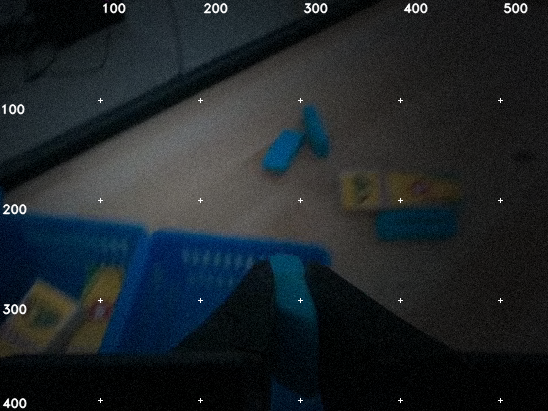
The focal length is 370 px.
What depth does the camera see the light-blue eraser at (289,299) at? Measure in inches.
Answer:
roughly 3.4 inches
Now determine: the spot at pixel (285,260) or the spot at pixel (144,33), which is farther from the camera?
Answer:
the spot at pixel (144,33)
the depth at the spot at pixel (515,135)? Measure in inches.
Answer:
roughly 14.3 inches
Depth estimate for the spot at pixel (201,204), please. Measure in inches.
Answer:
roughly 12.4 inches
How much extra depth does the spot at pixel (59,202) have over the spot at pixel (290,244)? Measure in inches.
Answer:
roughly 3.5 inches
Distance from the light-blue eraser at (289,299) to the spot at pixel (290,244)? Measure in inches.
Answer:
roughly 5.5 inches
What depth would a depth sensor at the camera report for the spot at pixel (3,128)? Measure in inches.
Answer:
roughly 64.7 inches
